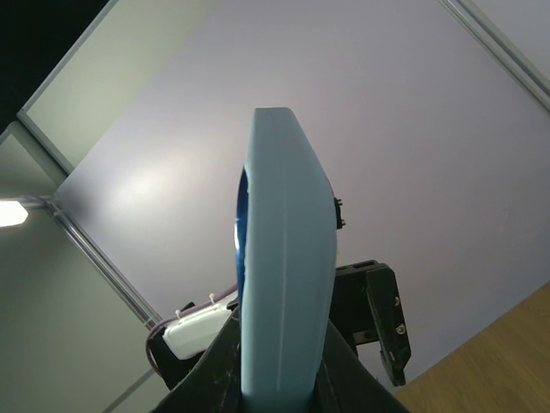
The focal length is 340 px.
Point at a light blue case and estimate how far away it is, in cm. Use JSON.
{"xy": [285, 227], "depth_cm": 5.1}
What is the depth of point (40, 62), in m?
1.154
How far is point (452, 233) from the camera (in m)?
0.741
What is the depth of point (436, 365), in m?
0.717
